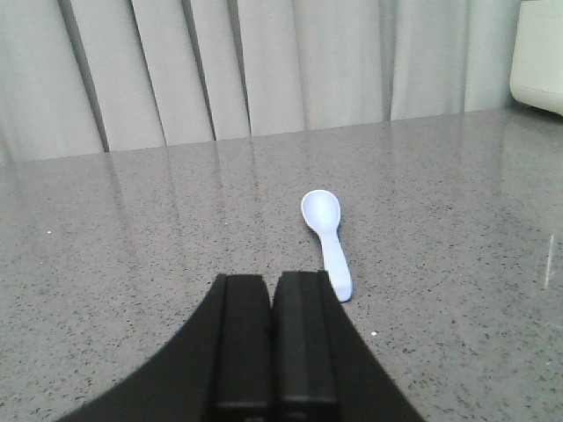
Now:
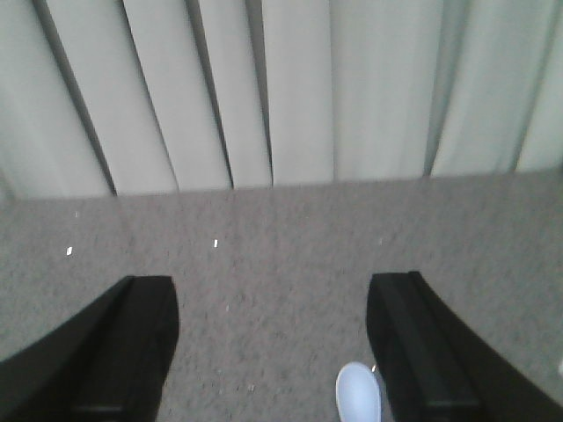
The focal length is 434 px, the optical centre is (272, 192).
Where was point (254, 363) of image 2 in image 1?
[231, 214]
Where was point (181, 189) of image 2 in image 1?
[168, 143]
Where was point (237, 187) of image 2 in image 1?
[218, 138]
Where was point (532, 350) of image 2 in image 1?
[480, 185]
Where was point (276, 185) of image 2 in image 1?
[254, 134]
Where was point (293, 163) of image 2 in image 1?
[267, 111]
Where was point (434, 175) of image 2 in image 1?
[393, 119]
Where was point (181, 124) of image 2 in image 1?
[167, 73]
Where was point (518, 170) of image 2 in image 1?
[466, 109]
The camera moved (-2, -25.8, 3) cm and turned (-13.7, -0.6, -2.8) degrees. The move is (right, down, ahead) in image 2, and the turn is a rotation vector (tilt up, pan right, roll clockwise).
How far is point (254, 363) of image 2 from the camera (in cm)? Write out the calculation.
Match in image 1: (231, 214)
Lens distortion: small
With the camera's turn undone = (231, 214) rotated by (13.7, 0.6, 2.8) degrees = (236, 107)
Shift in y = 107 - 363 = -256 px
Pixels from centre = 107 - 192 = -85 px
Depth = (focal length * move down - pixels from centre * move ahead) / shift = (434 * (-25.8) - (-85) * 3) / (-256) = (-11197.2 - (-255)) / (-256) = -10942.2 / (-256) = 42.7 cm
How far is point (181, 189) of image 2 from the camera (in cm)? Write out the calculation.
Match in image 1: (168, 143)
Lens distortion: small
With the camera's turn undone = (168, 143) rotated by (13.7, 0.6, 2.8) degrees = (172, 28)
Shift in y = 28 - 189 = -161 px
Pixels from centre = 28 - 192 = -164 px
Depth = (focal length * move down - pixels from centre * move ahead) / shift = (434 * (-25.8) - (-164) * 3) / (-161) = (-11197.2 - (-492)) / (-161) = -10705.2 / (-161) = 66.5 cm
